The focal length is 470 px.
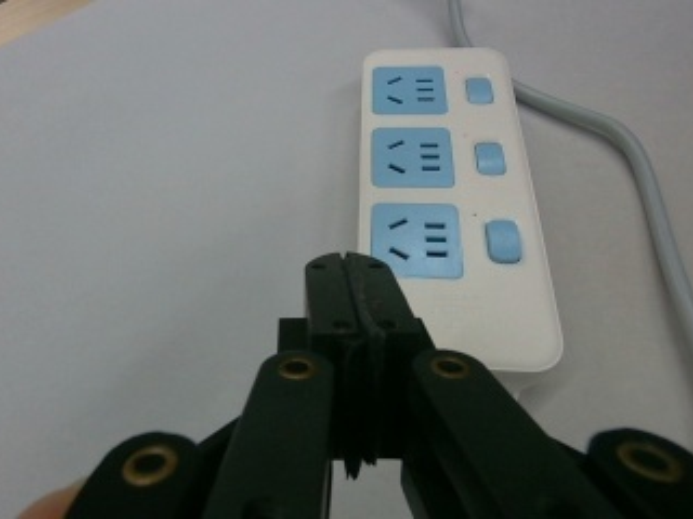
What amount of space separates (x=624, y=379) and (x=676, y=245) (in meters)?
0.07

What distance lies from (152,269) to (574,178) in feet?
0.68

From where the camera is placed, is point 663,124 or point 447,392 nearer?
point 447,392

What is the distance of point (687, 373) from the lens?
0.620 feet

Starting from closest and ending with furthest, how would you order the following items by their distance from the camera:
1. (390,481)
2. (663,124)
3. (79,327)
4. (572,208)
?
1. (390,481)
2. (79,327)
3. (572,208)
4. (663,124)

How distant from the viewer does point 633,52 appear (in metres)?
0.28

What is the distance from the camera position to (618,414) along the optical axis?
181 millimetres

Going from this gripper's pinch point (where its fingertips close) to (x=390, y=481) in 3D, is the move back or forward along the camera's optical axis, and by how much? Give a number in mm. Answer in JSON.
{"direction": "forward", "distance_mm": 56}

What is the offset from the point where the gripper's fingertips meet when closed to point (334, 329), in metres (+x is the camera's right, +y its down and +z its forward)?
(-0.002, 0.005, -0.032)

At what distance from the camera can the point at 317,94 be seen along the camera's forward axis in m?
0.27

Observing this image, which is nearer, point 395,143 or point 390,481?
point 390,481

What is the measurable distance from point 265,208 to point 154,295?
6.7 centimetres

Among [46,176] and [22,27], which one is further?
[22,27]

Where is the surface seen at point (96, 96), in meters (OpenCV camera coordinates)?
(-0.156, -0.102, 0.278)

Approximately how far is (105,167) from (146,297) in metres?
0.09

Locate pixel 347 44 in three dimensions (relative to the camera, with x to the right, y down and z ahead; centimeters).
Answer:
(0.0, -13.5, 29.5)

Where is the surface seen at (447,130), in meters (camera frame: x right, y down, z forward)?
(0.045, -0.058, 0.216)

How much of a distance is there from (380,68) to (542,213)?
10.6 cm

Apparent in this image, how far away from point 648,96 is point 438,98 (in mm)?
123

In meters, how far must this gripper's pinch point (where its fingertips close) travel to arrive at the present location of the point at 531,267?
0.10

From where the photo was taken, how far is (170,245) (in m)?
0.22

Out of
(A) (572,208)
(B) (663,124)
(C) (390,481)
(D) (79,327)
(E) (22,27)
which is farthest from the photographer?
(E) (22,27)

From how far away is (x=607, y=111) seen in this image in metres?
0.26

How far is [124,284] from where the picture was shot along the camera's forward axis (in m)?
0.21

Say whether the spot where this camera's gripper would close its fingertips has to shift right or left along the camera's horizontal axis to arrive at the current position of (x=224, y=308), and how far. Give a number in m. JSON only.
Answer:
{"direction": "left", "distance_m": 0.054}

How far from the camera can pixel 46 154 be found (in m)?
0.26

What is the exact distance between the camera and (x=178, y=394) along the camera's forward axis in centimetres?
18.6
